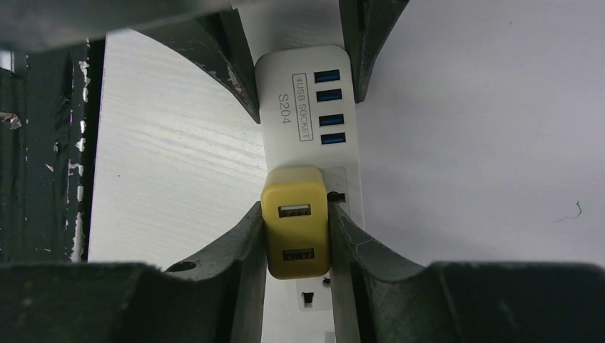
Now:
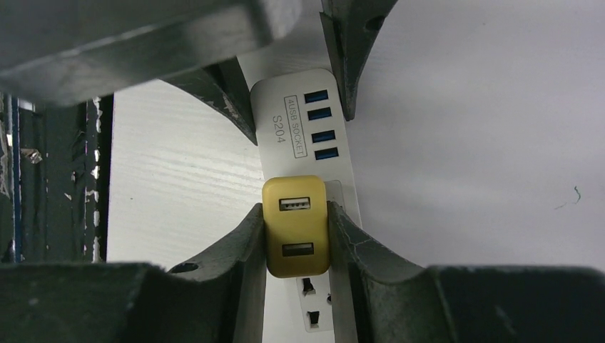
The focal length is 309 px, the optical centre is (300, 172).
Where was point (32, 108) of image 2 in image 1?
[11, 68]
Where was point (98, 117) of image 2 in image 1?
[86, 85]
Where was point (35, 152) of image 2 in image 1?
[13, 117]
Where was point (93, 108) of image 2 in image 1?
[80, 75]
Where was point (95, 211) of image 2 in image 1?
[79, 186]
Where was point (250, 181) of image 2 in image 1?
[246, 167]
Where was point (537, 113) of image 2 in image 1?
[552, 124]
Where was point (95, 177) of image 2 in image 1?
[80, 150]
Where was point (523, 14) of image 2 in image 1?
[554, 16]
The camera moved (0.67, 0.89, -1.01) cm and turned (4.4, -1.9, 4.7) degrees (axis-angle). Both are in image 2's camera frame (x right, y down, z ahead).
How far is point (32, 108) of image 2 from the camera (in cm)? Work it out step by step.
Same point in image 1: (11, 68)
Lens distortion: small
Corrected for the turn = (11, 68) rotated by (-4.4, 1.9, -4.7) degrees = (29, 119)
Parallax in y = 119 - 108 = 11 px
Pixels from centre = 119 - 172 = -53 px
Depth = (focal length * move down - pixels from centre * move ahead) / parallax = (309 * 0.89 - (-53) * (-1.01)) / 11 = (275.01 - 53.53) / 11 = 221.48 / 11 = 20.1 cm
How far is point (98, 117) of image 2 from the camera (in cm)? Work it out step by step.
Same point in image 1: (86, 85)
Lens distortion: small
Corrected for the turn = (86, 85) rotated by (-4.4, 1.9, -4.7) degrees = (99, 128)
Parallax in y = 128 - 117 = 11 px
Pixels from centre = 128 - 172 = -44 px
Depth = (focal length * move down - pixels from centre * move ahead) / parallax = (309 * 0.89 - (-44) * (-1.01)) / 11 = (275.01 - 44.44) / 11 = 230.57 / 11 = 21.0 cm
